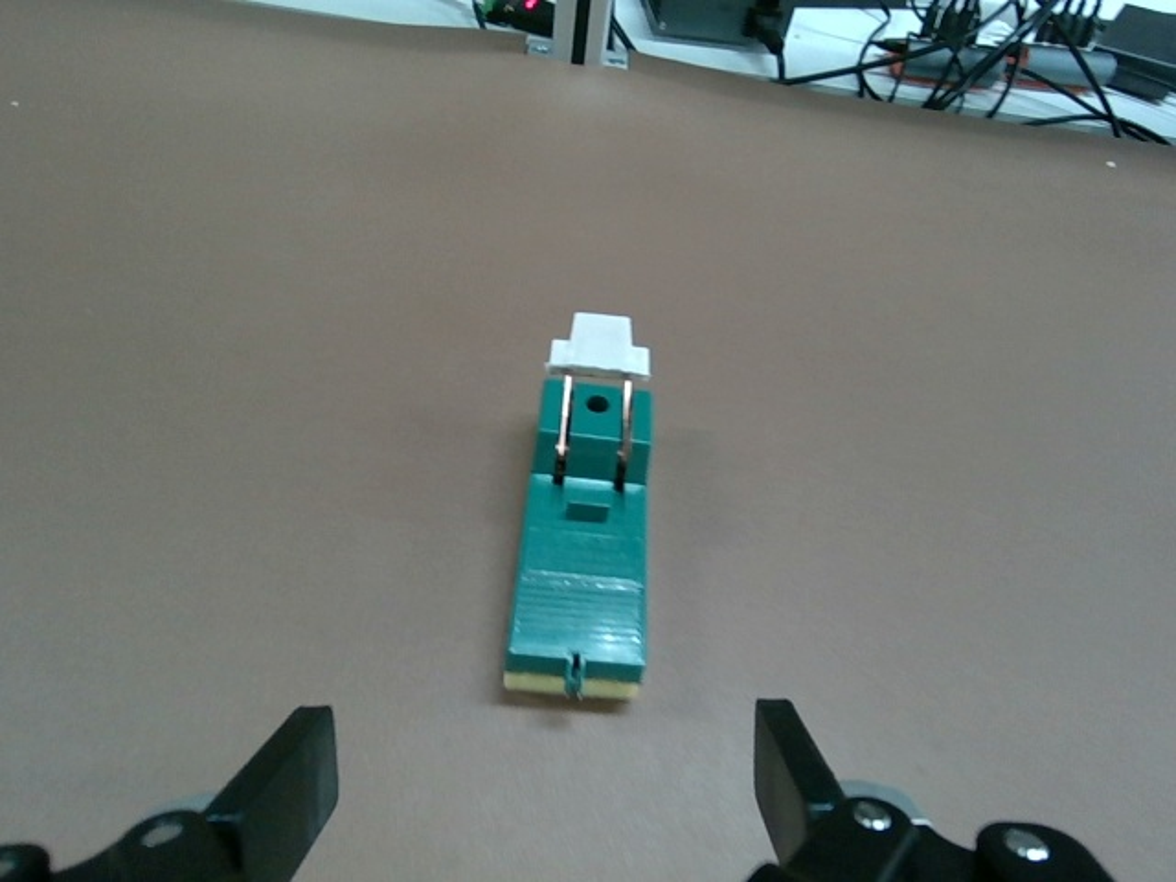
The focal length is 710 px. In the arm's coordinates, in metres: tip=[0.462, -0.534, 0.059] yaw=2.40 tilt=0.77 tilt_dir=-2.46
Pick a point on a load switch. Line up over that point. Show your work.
Load switch: at (583, 541)
Going straight down, the gripper lands at: (532, 787)
Gap right in the picture ≈ 0.013 m
Gap up in the picture ≈ 0.070 m
Picture right, in the arm's axes = (cos(yaw), sin(yaw)) = (cos(2.40), sin(2.40)) = (-0.737, 0.675)
Picture up, in the arm's axes = (-sin(yaw), cos(yaw)) = (-0.675, -0.737)
Move = gap right · picture right + gap up · picture up = 0.013 · (-0.737, 0.675) + 0.070 · (-0.675, -0.737) = (-0.057, -0.043) m
New position = tip + move = (0.462, -0.534) + (-0.057, -0.043) = (0.405, -0.577) m
Length of the move = √((-0.057)² + (-0.043)²) = 0.071 m
Lined up before moving (within 0.02 m)? 0.071 ≥ 0.02, so no
